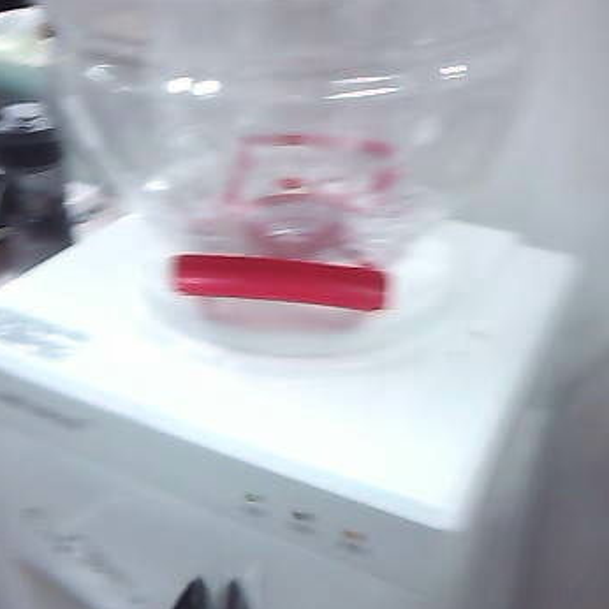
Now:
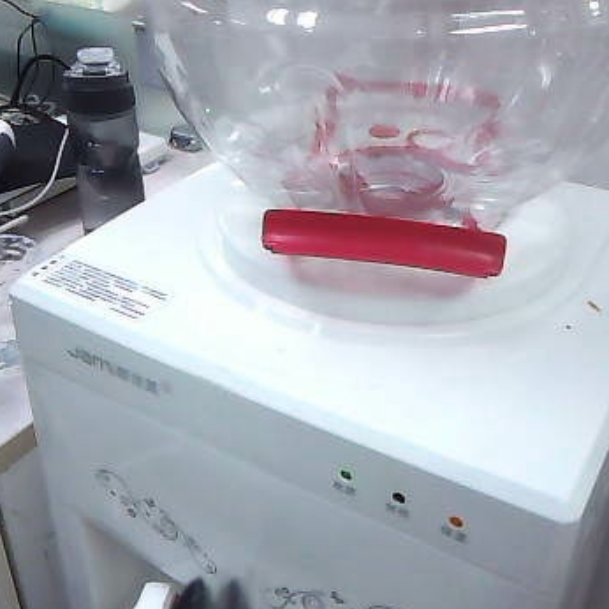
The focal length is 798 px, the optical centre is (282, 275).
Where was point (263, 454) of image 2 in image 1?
[178, 484]
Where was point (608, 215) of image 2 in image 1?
[492, 251]
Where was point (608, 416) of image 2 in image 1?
[488, 432]
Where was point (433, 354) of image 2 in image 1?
[334, 383]
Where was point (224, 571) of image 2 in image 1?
[148, 600]
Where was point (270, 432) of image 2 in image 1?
[184, 462]
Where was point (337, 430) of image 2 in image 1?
[244, 456]
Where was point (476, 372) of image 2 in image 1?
[372, 398]
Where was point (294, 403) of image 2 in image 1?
[205, 434]
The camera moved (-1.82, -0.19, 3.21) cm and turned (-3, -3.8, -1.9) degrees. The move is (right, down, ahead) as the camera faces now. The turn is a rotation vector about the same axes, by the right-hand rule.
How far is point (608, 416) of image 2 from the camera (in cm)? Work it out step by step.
In image 1: (488, 432)
Lens distortion: small
Corrected for the turn = (488, 432) rotated by (3, 3.8, 1.9) degrees = (539, 399)
Parallax in x = 539 - 608 = -69 px
Pixels from centre = 539 - 282 = 257 px
Depth = (focal length · move right - pixels from centre · move ahead) / parallax = (798 · (-1.82) - 257 · 3.21) / (-69) = (-1452.36 - 824.97) / (-69) = -2277.33 / (-69) = 33.0 cm
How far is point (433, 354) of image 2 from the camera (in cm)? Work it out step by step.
In image 1: (334, 383)
Lens distortion: small
Corrected for the turn = (334, 383) rotated by (3, 3.8, 1.9) degrees = (384, 344)
Parallax in x = 384 - 433 = -49 px
Pixels from centre = 384 - 282 = 102 px
Depth = (focal length · move right - pixels from centre · move ahead) / parallax = (798 · (-1.82) - 102 · 3.21) / (-49) = (-1452.36 - 327.42) / (-49) = -1779.78 / (-49) = 36.3 cm
